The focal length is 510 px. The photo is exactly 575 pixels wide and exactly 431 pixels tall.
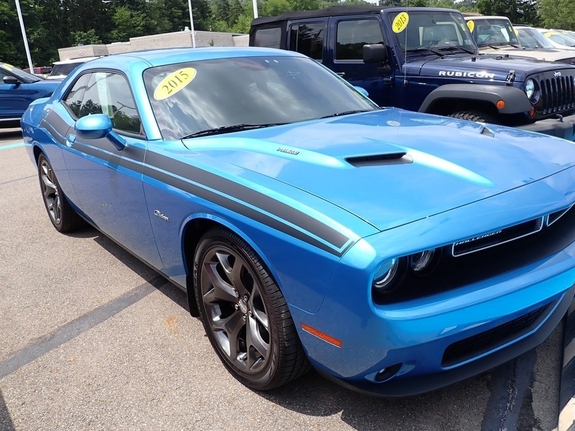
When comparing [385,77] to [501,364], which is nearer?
[501,364]

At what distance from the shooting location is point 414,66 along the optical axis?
5.86m

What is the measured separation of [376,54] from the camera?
575 cm

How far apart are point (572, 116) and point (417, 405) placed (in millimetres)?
4381

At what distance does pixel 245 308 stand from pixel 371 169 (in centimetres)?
86

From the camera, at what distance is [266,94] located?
3192mm

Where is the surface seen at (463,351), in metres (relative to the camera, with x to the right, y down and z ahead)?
(0.69, 0.53, 1.97)

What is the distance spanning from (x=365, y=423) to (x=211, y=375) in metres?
0.83

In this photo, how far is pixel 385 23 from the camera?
6081 millimetres

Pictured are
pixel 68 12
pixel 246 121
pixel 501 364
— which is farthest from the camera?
pixel 68 12

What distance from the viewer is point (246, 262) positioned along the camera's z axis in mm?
2208

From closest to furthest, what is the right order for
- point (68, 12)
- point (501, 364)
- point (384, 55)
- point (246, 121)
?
point (501, 364) < point (246, 121) < point (384, 55) < point (68, 12)

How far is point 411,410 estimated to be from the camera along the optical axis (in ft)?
7.38

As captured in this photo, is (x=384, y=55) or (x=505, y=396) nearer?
(x=505, y=396)

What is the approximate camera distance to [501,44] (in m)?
9.15

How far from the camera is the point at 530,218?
1.92 metres

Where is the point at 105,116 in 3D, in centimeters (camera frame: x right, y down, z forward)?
(-107, -58, 308)

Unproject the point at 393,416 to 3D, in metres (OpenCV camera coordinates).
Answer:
(0.47, 0.88, 2.23)

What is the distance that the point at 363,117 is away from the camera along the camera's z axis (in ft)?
10.4

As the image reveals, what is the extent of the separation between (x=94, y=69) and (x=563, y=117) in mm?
4544

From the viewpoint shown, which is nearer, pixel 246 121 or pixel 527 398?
pixel 527 398

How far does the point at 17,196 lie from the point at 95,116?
398 cm

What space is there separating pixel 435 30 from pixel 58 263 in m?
5.09
